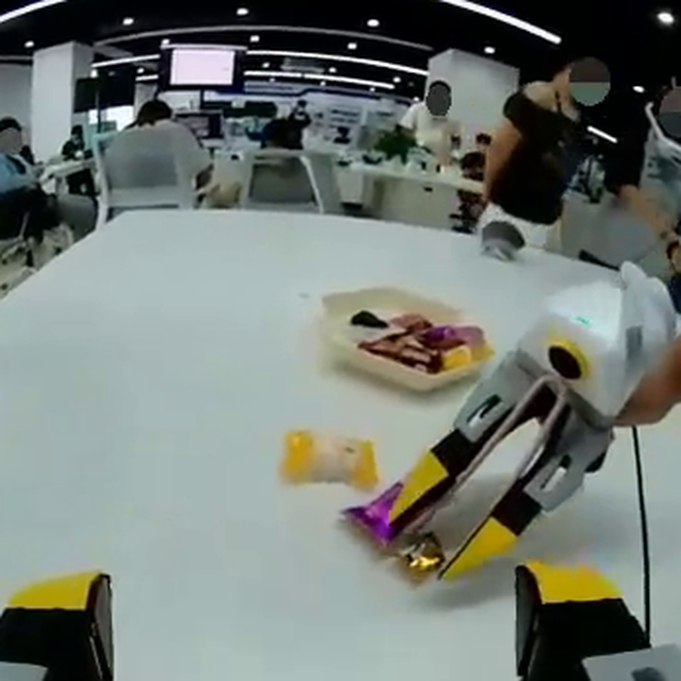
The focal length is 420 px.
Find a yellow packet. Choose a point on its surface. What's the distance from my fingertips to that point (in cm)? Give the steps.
Where the fingertips would meet: at (297, 540), depth ≈ 12.4 cm
Yellow packet: at (326, 460), depth ≈ 30.4 cm
Ahead = object depth - fingertip depth = 30.4 - 12.4 = 18.0 cm
Right of the fingertips ≈ 1.8 cm
Down from the fingertips ≈ 0.9 cm
Distance = √(ahead² + right² + down²) = √(18.0² + 1.8² + 0.9²) = 18.1 cm
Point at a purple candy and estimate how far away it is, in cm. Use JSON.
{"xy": [371, 519], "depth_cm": 26.4}
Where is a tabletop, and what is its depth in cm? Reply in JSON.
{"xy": [157, 389], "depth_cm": 38.0}
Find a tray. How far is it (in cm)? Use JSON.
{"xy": [346, 346], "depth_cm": 43.3}
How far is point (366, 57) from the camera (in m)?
4.83
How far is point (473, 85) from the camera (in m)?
4.02
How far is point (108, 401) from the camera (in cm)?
35.9
